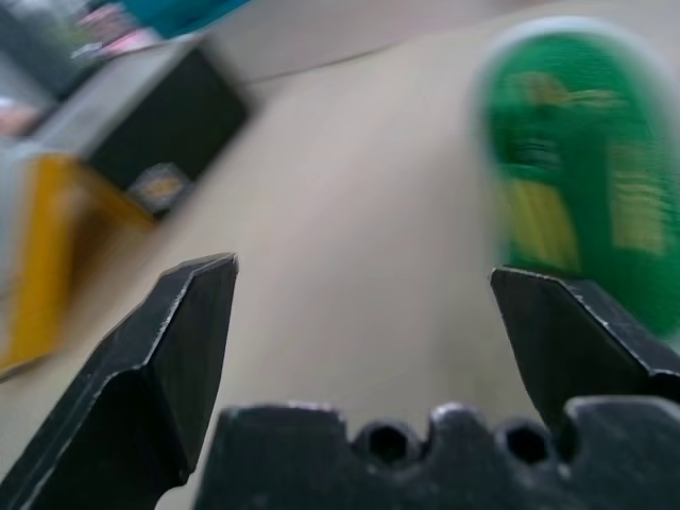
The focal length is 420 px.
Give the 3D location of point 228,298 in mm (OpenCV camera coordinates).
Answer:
(-25, 10, 98)

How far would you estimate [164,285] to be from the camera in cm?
7.4

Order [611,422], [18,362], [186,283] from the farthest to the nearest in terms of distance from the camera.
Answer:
[18,362], [186,283], [611,422]

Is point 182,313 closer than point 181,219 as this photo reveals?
Yes

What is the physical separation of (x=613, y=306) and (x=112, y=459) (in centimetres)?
8.0

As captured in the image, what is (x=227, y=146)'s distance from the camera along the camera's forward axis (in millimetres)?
302

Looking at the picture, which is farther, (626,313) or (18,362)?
(18,362)

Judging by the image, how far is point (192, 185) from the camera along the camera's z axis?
29.1 cm

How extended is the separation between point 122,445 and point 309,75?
282 mm

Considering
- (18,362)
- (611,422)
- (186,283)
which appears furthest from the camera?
(18,362)

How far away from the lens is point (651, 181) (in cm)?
10.1

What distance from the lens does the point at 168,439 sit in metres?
0.06

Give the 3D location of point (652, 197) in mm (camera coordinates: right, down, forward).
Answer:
(77, -14, 100)

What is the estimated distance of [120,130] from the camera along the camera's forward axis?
0.854 ft

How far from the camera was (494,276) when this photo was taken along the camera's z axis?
10.6 cm

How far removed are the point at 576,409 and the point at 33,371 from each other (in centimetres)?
28.5

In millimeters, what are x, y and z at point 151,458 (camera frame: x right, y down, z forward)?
(-28, 31, 63)

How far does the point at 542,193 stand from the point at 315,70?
0.23 metres

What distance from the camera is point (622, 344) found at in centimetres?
6.2

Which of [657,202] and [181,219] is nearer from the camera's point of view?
[657,202]

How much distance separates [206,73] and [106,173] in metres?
0.10

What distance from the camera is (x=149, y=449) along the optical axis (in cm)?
6.2
